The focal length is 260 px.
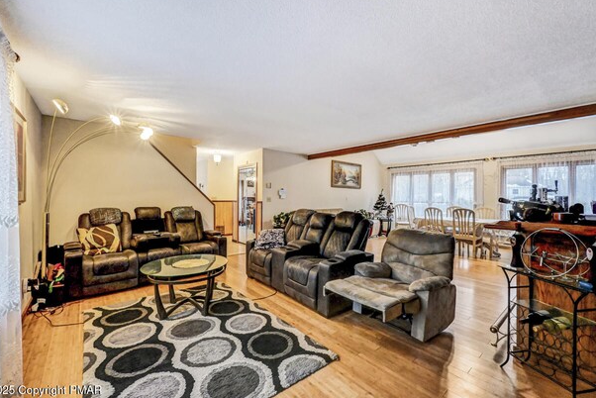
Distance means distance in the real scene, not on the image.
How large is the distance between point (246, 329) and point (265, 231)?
178 centimetres

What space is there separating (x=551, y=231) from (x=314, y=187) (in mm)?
5418

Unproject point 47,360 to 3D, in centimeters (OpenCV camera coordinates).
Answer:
(-201, 129, 202)

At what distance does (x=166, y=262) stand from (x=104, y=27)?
2371mm

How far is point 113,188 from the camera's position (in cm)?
430

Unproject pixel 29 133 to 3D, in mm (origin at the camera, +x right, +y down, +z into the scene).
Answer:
(-3234, -793, 3020)

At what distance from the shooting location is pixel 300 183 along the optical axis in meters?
6.80

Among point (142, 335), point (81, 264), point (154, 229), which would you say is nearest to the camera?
point (142, 335)

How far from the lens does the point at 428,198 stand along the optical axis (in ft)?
26.3

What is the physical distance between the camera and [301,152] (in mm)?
6631

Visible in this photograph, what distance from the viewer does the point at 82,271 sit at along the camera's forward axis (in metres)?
3.19

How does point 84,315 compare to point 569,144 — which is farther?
point 569,144

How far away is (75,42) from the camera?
1.87 m

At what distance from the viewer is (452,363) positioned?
2077 mm

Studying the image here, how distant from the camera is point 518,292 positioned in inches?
88.6

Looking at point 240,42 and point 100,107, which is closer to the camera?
point 240,42

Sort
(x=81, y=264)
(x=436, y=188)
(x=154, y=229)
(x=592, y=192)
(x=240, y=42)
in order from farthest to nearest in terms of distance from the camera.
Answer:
(x=436, y=188) > (x=592, y=192) > (x=154, y=229) > (x=81, y=264) > (x=240, y=42)

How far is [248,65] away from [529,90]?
281 centimetres

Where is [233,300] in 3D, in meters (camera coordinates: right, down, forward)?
(-0.81, 1.26, 3.16)

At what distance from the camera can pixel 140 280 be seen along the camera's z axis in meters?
3.62

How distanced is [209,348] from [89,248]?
102 inches

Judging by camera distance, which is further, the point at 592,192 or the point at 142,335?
the point at 592,192

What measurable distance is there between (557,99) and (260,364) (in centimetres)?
405
